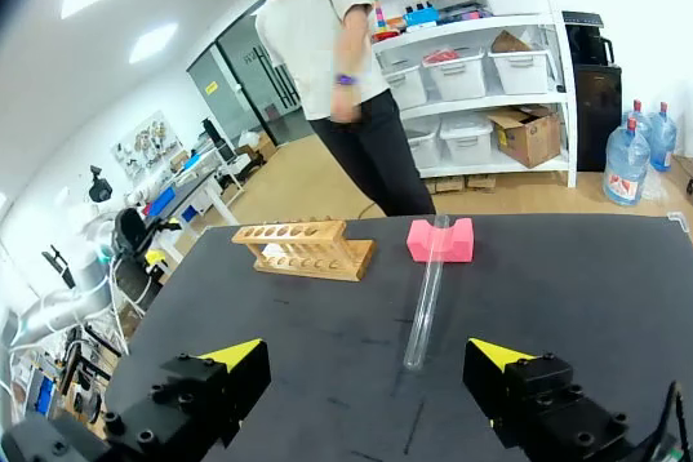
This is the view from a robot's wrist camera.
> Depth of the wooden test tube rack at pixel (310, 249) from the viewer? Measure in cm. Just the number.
41.0
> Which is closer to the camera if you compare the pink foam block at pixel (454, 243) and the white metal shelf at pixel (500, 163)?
pink foam block
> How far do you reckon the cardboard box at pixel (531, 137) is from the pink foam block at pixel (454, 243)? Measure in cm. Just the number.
124.4
